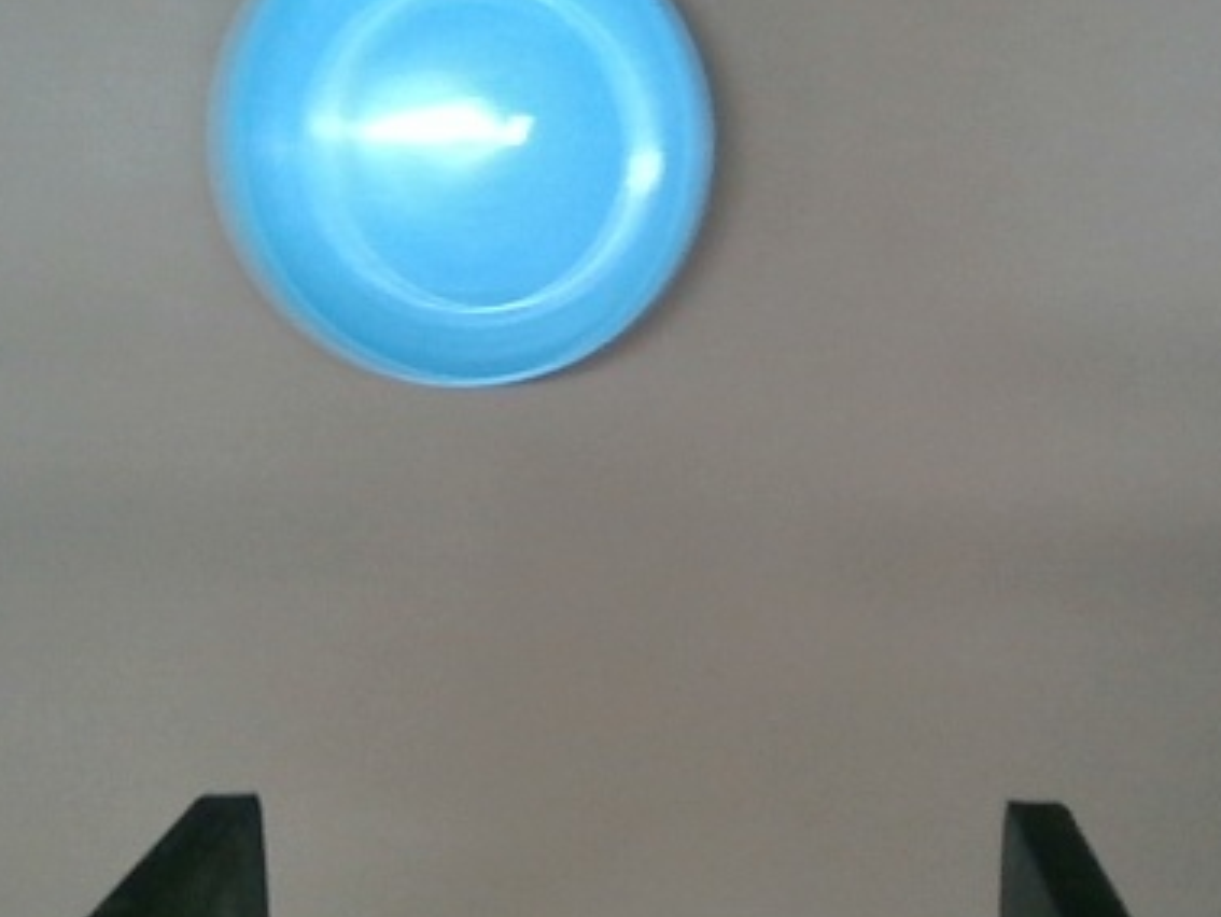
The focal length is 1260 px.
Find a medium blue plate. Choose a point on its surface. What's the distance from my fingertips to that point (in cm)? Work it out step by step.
Where the fingertips would meet: at (632, 871), depth ≈ 16.4 cm
Medium blue plate: at (466, 140), depth ≈ 52.6 cm
Ahead = object depth − fingertip depth = 52.6 − 16.4 = 36.2 cm
Right of the fingertips ≈ -9.2 cm
Down from the fingertips ≈ -17.1 cm
Straight-line distance = √(ahead² + right² + down²) = √(36.2² + (-9.2)² + (-17.1)²) = 41.1 cm
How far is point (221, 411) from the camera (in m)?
0.555
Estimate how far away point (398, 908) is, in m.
0.588
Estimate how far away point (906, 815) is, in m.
0.573
